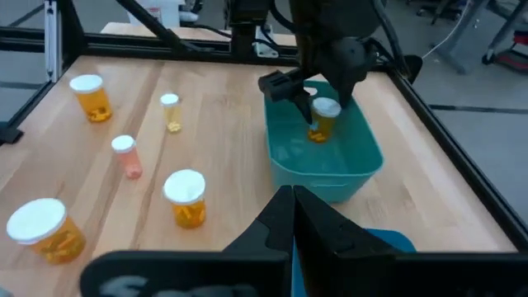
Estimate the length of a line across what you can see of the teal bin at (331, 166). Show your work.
Real size: about 16.8 cm
Edges: (268, 150), (379, 150)
Apparent size = 379 - 268 = 111 px
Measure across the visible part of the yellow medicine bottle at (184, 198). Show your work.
Real size: about 3.8 cm
Edges: (166, 198), (203, 198)
Apparent size = 203 - 166 = 37 px
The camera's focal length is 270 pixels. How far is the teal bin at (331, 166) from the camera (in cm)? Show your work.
Depth = focal length * real size / apparent size = 270 * 16.8 / 111 = 40.9 cm
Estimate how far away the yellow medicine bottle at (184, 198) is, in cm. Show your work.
Depth = focal length * real size / apparent size = 270 * 3.8 / 37 = 27.7 cm
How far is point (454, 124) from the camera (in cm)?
203.0
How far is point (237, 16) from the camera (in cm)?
53.4
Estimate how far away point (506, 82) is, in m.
2.584
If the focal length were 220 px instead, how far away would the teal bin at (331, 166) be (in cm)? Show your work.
Depth = focal length * real size / apparent size = 220 * 16.8 / 111 = 33.3 cm
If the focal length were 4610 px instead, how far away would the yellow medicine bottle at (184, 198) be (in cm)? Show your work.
Depth = focal length * real size / apparent size = 4610 * 3.8 / 37 = 473.5 cm
